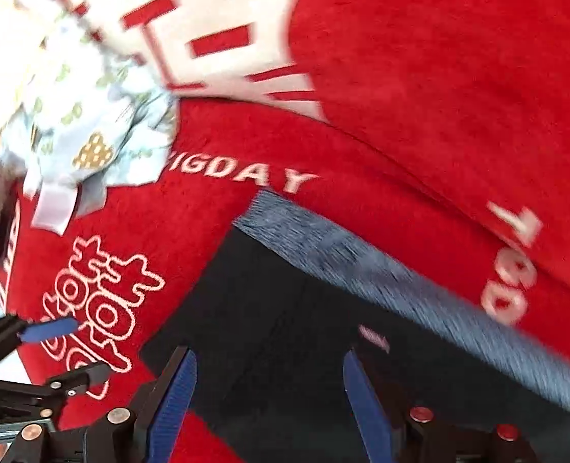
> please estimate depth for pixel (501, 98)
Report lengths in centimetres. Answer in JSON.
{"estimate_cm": 11.6}
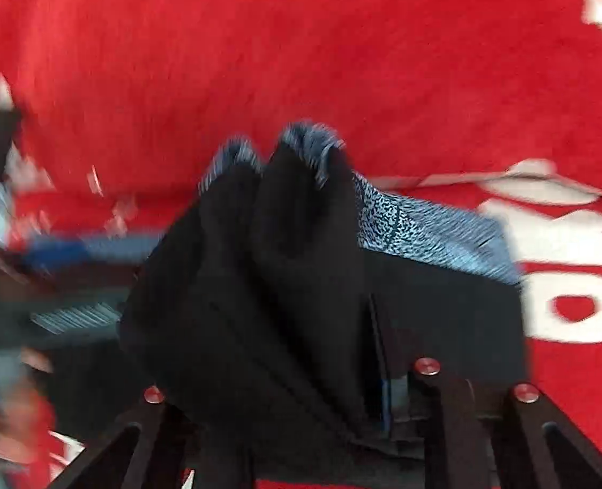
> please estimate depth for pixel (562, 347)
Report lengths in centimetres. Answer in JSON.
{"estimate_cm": 16.3}
